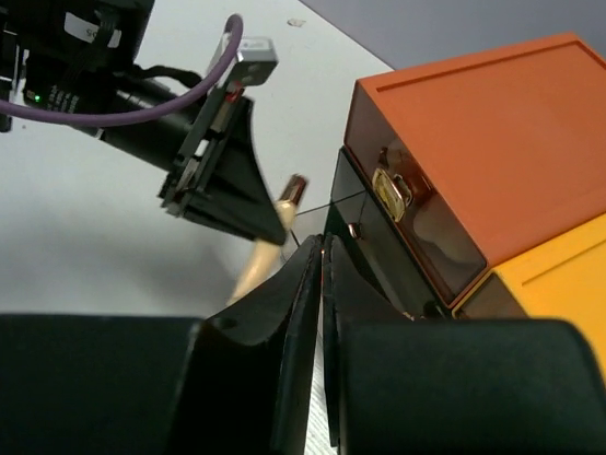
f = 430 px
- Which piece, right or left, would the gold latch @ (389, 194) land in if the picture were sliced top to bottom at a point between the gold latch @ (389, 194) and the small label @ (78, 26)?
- Right.
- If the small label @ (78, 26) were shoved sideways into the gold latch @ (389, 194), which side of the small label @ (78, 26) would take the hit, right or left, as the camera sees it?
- Right.
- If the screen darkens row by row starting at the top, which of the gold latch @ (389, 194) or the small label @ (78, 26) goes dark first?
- The small label.
